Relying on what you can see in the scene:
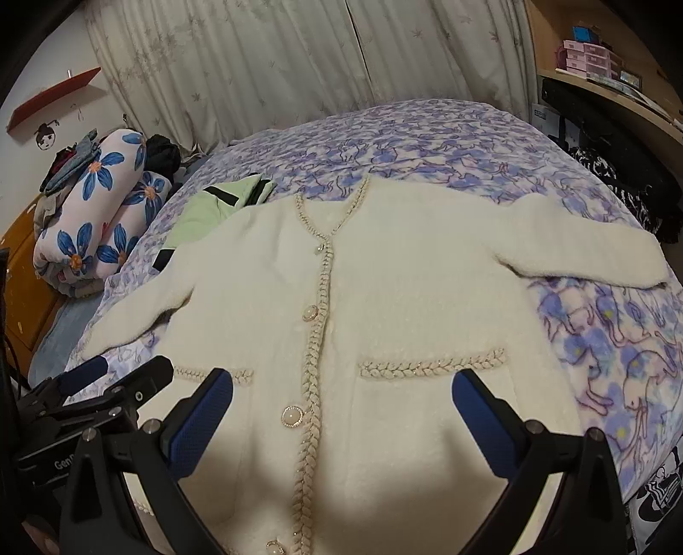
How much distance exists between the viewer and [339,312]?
31.0cm

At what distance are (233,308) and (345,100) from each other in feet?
4.269

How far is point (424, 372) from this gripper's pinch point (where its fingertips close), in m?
0.123

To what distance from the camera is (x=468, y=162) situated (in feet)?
1.659

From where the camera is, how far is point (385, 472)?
172mm

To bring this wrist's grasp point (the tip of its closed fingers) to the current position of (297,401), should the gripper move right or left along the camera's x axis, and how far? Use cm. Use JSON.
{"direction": "left", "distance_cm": 4.3}

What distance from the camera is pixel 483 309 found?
259 millimetres

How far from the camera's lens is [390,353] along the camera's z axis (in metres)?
0.248

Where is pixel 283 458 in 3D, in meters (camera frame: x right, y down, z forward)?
(-0.052, 0.145, 0.194)

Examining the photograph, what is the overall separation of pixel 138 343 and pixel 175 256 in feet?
0.659

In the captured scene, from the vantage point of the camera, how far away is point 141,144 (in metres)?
0.689

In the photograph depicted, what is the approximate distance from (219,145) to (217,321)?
55.92 inches

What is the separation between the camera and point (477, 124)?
0.651 meters

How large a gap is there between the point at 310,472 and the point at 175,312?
0.367 m

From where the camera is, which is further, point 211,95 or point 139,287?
point 211,95

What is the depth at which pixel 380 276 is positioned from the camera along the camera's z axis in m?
0.335

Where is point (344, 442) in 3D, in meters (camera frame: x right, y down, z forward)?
(0.001, 0.126, 0.198)

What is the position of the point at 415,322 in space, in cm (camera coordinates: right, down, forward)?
(7.8, 3.0, 27.2)

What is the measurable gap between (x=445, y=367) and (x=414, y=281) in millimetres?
126

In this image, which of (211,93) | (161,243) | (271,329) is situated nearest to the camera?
(271,329)

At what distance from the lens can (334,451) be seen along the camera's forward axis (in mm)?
193

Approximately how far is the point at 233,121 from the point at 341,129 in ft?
2.666

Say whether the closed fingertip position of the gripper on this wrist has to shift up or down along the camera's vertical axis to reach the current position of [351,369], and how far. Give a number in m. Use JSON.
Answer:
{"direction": "down", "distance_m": 0.036}

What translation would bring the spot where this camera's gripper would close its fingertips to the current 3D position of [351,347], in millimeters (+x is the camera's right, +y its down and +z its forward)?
(9, 18, 135)

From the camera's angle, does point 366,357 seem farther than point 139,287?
No

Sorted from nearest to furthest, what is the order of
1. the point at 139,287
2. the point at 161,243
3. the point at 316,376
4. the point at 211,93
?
the point at 316,376 → the point at 139,287 → the point at 161,243 → the point at 211,93

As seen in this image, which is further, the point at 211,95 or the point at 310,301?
the point at 211,95
